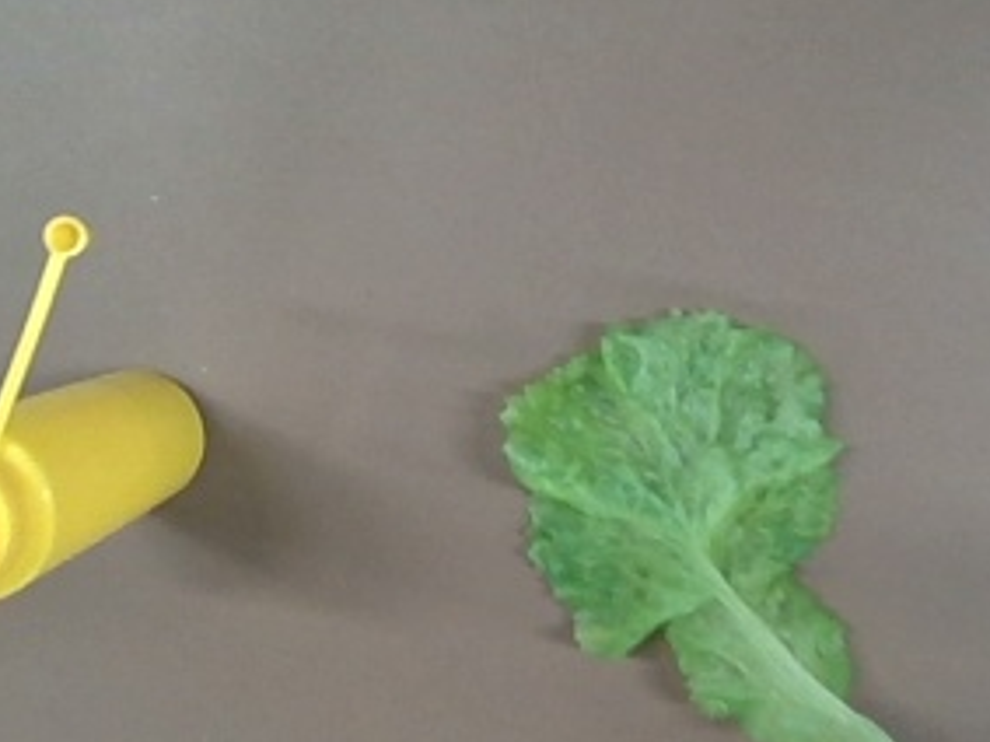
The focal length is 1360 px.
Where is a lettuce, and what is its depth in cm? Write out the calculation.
Pixel: (683, 505)
Opposite edges: (650, 323), (723, 719)
Size in pixels = √((723 - 650)² + (719 - 323)²) = 403 px
Real size ≈ 14.0 cm
Distance = focal length · real size / size in pixels = 1360 · 14.0 / 403 = 47.2 cm
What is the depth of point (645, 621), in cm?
46.6
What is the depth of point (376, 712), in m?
0.494
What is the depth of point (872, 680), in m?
0.491
